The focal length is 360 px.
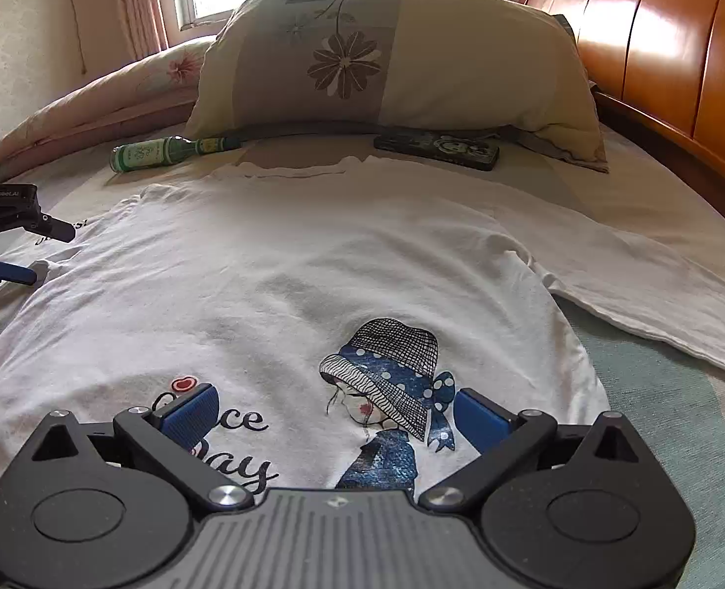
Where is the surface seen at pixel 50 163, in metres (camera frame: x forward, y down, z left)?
(0.769, -0.415, 0.941)

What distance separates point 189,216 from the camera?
0.344 metres

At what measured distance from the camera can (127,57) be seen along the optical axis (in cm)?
183.7

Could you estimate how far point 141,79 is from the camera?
655mm

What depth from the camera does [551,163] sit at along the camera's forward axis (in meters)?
0.427

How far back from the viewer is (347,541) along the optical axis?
0.046 meters

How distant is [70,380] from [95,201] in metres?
0.382

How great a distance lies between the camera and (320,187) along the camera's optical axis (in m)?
0.362

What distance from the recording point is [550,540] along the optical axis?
43mm

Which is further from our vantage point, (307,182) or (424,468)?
(307,182)

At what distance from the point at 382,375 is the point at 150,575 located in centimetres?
15.9

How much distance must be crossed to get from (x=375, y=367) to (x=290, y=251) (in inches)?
4.89

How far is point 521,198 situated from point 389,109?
253mm

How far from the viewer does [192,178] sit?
0.440 metres

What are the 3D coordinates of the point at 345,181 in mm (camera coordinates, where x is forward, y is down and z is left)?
(369, -117, 16)

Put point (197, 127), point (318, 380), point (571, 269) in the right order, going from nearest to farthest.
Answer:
point (318, 380) → point (571, 269) → point (197, 127)

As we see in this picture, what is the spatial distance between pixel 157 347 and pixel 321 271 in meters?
0.120

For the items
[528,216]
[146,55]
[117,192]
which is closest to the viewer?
[528,216]

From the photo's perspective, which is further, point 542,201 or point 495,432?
point 542,201

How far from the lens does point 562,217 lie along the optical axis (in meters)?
0.306

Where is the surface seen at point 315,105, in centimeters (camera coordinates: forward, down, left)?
(49.6, -28.2, 6.7)

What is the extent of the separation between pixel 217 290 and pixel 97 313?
109mm

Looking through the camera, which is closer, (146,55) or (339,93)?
(339,93)
